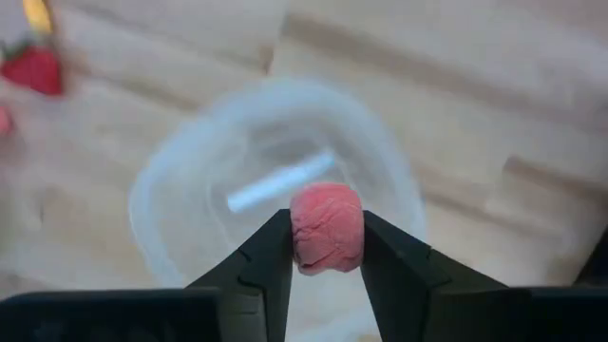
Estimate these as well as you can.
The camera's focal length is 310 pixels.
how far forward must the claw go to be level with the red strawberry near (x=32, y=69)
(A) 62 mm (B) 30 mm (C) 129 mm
C
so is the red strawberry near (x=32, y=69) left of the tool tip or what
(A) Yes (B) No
A
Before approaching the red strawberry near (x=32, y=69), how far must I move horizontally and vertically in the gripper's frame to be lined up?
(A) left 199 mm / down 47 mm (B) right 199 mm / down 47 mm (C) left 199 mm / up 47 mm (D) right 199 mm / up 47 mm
C
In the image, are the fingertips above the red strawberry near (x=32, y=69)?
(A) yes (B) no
B
